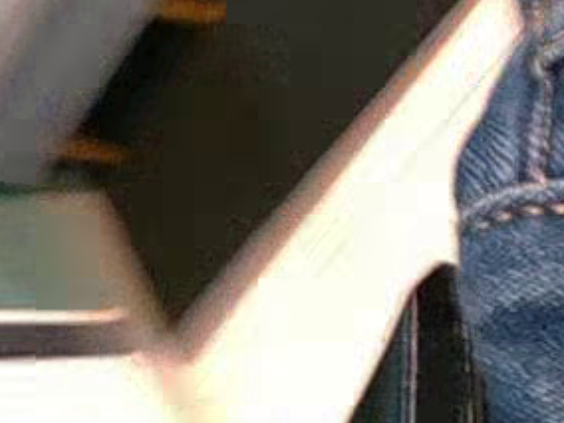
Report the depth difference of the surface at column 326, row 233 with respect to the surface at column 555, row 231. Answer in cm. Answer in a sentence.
The depth of the surface at column 326, row 233 exceeds that of the surface at column 555, row 231 by 108.5 centimetres.
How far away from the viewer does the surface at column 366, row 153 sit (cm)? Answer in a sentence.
The camera sees the surface at column 366, row 153 at a depth of 113.4 centimetres.
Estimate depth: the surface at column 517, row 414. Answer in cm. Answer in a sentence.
The picture puts the surface at column 517, row 414 at a depth of 7.8 centimetres.
